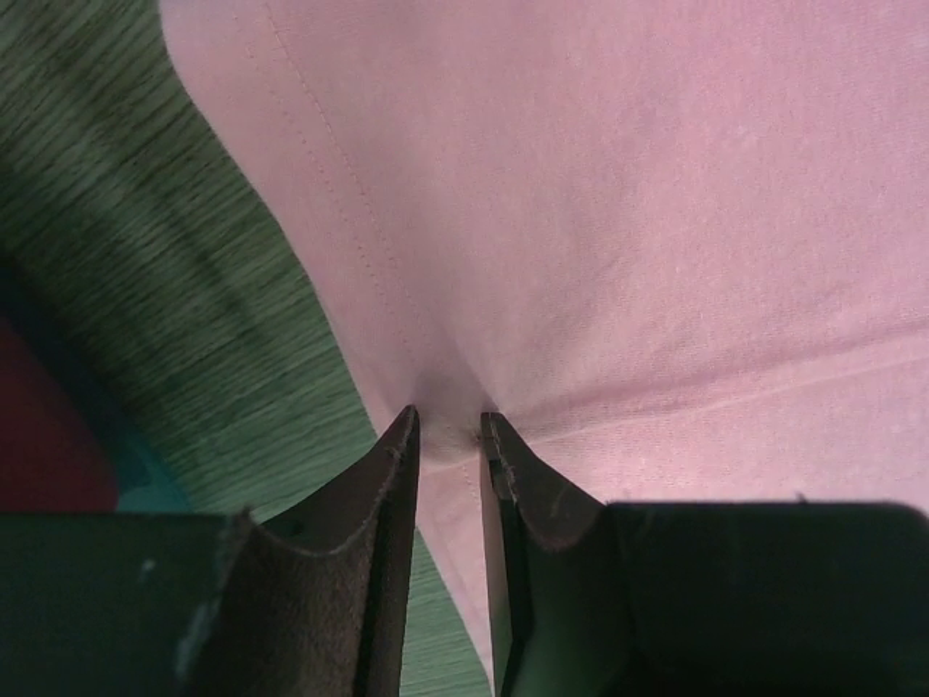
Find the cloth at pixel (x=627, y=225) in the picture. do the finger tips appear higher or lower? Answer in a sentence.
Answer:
In the picture, the finger tips appear lower than the cloth at pixel (x=627, y=225).
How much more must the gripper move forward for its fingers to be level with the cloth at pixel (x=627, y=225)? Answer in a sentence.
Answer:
Projected onto the approach axis, the distance from the fingertips to the cloth at pixel (x=627, y=225) comes to 2.0 cm.
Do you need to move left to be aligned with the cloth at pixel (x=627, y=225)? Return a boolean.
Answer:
false
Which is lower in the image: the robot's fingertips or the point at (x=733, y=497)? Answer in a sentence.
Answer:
In the image, the point at (x=733, y=497) appears lower than the robot's fingertips.
